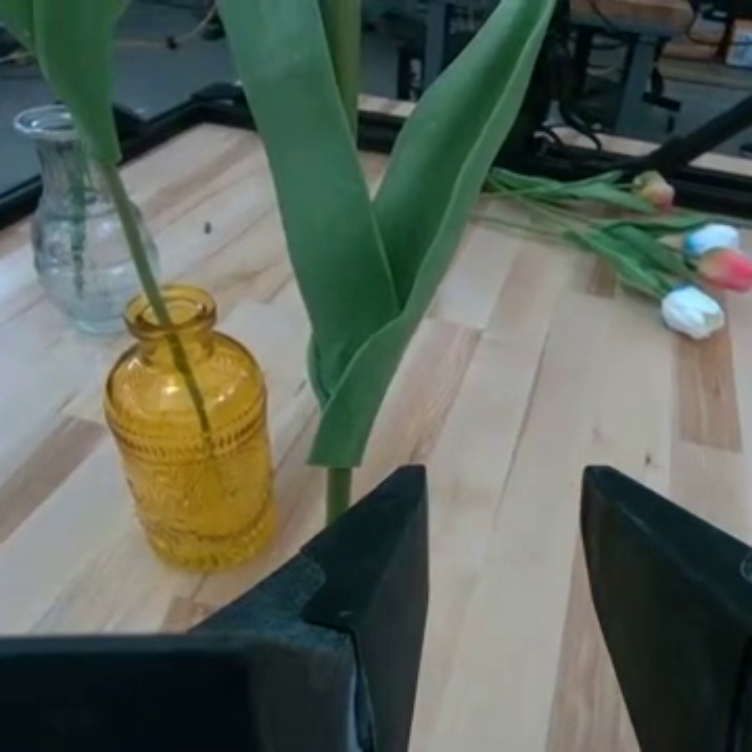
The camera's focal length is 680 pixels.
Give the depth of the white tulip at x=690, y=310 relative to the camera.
About 49.2 centimetres from the camera.
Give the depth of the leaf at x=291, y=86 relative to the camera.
About 9.5 centimetres from the camera.
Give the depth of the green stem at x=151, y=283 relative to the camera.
About 23.4 centimetres from the camera.
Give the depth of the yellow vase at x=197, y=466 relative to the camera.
About 27.3 centimetres from the camera.
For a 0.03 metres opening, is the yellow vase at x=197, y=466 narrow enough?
No
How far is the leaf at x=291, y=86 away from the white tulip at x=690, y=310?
Straight line: 44.5 centimetres.
